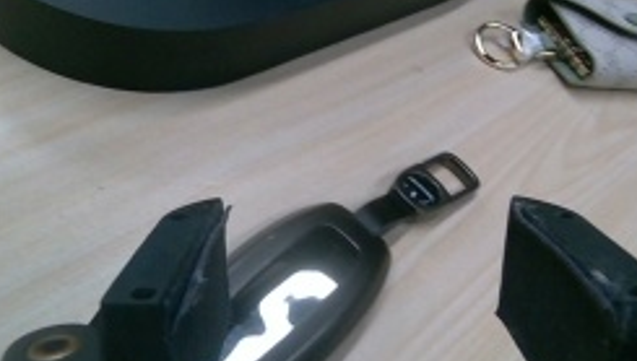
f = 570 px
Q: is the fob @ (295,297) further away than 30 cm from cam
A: No.
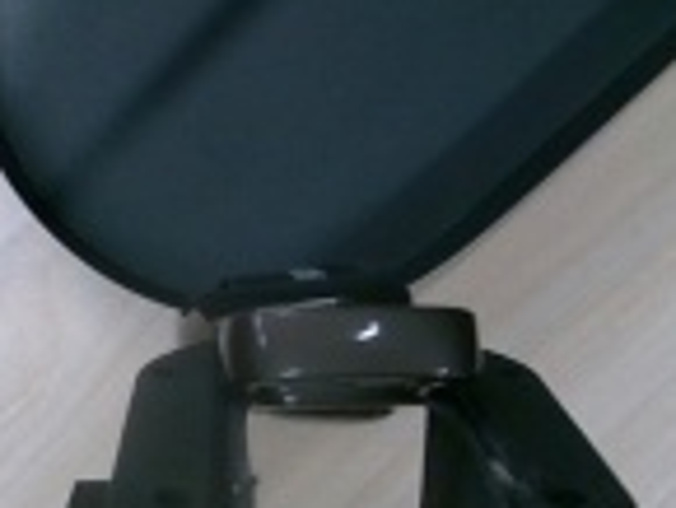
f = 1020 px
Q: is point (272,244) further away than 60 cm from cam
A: No.
